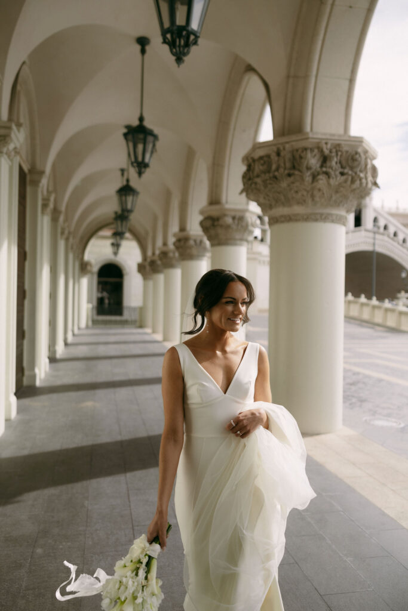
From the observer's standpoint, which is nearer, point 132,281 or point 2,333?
point 2,333

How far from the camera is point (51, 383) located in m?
9.22

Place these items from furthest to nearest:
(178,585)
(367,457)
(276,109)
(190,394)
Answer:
(276,109), (367,457), (178,585), (190,394)

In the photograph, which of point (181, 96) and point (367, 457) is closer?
point (367, 457)

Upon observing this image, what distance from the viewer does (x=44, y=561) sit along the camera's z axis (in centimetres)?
303

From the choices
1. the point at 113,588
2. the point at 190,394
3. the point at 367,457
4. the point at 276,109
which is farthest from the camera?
the point at 276,109

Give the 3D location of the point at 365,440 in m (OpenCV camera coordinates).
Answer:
(1.84, 1.53, 5.74)

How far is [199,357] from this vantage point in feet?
6.78

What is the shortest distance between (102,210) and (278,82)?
64.9 feet

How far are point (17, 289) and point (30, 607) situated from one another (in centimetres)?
546

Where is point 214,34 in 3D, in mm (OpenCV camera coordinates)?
(135, -3614, 6754)

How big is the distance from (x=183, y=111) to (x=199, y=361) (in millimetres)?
8567

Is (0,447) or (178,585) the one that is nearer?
(178,585)

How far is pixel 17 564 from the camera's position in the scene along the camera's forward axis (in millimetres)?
2992

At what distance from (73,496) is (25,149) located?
6.34 m

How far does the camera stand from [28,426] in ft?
20.2

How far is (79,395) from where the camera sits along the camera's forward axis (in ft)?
27.0

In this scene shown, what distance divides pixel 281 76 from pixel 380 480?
180 inches

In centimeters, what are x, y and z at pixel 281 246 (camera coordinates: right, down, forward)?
(92, -71, 604)

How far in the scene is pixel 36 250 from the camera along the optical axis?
8.70 m

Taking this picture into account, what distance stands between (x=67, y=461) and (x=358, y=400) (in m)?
5.28

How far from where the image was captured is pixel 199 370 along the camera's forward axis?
2.01 m

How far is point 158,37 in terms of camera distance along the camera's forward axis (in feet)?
25.8
